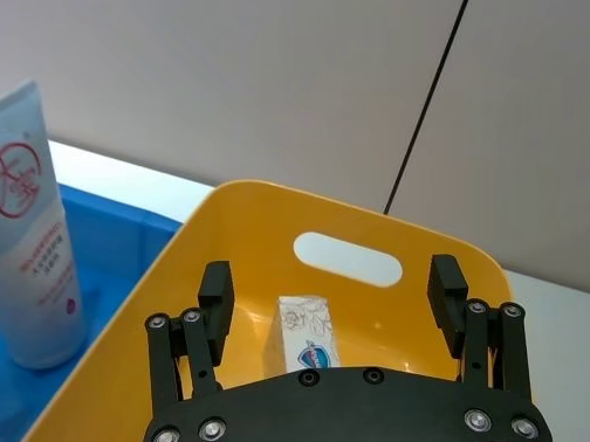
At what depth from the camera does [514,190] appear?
46.5cm

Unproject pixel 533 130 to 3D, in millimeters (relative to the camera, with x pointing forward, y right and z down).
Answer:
(423, 225, -86)

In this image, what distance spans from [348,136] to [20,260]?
1.038 feet

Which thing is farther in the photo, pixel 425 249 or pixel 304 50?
pixel 304 50

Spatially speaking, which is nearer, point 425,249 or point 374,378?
point 374,378

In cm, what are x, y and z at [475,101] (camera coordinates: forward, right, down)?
(41.8, 16.8, -11.2)

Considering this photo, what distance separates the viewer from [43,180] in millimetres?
250

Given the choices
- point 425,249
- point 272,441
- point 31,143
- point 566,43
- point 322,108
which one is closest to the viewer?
point 272,441

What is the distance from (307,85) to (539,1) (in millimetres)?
208

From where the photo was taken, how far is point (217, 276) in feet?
0.552

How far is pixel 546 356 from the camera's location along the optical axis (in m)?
0.398

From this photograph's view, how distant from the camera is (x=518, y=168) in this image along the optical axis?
450 millimetres

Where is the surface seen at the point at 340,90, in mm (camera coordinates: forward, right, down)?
(439, 43, -125)

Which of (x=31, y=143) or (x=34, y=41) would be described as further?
(x=34, y=41)

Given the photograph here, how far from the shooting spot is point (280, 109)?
0.464 meters

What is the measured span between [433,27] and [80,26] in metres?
0.335

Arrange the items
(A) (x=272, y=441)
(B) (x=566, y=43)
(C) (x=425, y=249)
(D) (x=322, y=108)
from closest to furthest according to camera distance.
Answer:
(A) (x=272, y=441) < (C) (x=425, y=249) < (B) (x=566, y=43) < (D) (x=322, y=108)

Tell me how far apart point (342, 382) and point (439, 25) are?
36.0 cm

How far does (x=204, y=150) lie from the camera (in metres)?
0.513

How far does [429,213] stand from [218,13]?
29.5cm

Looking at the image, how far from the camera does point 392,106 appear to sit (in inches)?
17.23

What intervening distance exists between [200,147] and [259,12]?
0.536 feet

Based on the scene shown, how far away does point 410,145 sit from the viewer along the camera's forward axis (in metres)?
0.459
